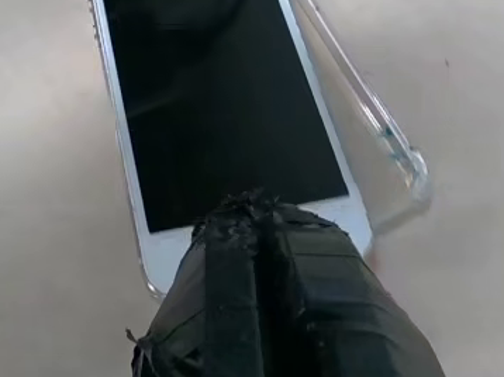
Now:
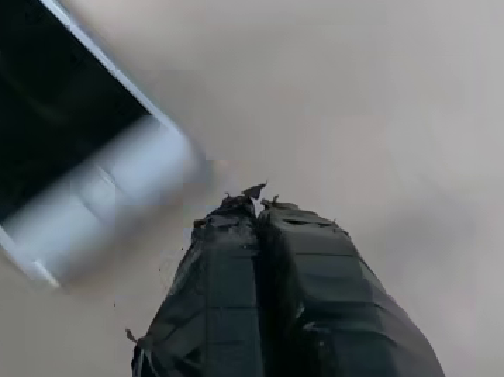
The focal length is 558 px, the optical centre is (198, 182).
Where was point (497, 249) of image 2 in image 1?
out of view
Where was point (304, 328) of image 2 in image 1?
on the gripper
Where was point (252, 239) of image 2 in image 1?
on the gripper
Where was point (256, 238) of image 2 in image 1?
on the gripper
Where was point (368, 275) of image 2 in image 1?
on the gripper
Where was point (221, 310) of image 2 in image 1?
on the gripper
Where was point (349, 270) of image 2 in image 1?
on the gripper
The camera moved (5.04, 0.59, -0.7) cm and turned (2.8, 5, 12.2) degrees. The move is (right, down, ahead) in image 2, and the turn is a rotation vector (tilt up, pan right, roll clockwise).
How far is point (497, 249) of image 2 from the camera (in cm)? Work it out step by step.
Match in image 1: out of view, so can't triangulate
Depth by eye ≈ 14.3 cm
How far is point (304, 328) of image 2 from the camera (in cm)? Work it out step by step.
Match in image 1: it moves with the camera, so can't triangulate
Depth by eye ≈ 6.2 cm
